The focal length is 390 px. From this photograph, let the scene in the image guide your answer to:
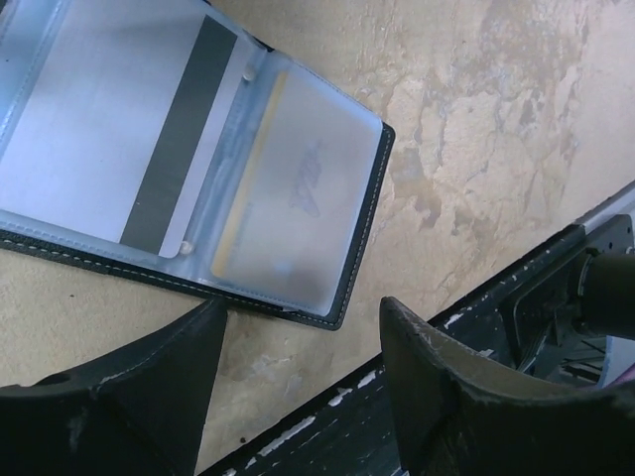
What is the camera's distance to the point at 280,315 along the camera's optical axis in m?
0.165

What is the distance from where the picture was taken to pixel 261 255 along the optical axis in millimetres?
153

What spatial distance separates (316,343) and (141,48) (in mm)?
135

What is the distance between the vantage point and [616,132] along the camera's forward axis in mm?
353

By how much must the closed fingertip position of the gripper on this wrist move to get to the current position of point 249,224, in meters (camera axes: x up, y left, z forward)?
(0.031, 0.020, 0.001)

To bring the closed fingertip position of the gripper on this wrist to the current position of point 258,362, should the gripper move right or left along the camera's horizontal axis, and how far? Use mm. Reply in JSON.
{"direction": "left", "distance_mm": 19}

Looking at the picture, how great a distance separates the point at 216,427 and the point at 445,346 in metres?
0.107

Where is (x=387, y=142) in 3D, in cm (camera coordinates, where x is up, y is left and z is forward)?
(4.9, -3.2, 19.1)

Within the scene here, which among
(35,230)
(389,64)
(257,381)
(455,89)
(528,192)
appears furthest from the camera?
(528,192)

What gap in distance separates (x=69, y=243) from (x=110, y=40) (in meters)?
0.065

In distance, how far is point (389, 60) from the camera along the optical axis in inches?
7.71

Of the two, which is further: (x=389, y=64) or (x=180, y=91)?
(x=389, y=64)

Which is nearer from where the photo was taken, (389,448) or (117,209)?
(117,209)

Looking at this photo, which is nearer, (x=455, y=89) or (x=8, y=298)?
(x=8, y=298)

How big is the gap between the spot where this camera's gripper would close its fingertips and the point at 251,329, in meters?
0.028

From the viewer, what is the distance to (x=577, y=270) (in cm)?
28.7

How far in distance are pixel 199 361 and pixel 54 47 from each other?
102 millimetres

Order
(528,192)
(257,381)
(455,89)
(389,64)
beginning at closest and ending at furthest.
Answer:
(257,381), (389,64), (455,89), (528,192)

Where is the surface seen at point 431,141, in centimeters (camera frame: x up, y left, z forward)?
(5.6, -6.1, 21.6)

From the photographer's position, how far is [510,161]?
260 mm

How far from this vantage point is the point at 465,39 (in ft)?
0.750

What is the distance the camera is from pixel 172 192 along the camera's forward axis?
13.3cm

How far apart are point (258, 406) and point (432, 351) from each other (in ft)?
0.332

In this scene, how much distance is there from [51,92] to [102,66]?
17 mm

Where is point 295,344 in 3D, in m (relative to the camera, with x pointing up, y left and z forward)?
(-0.046, 0.012, 0.173)

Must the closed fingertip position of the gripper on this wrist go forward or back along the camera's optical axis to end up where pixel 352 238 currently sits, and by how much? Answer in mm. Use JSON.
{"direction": "forward", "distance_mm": 31}

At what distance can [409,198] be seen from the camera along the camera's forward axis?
20.9cm
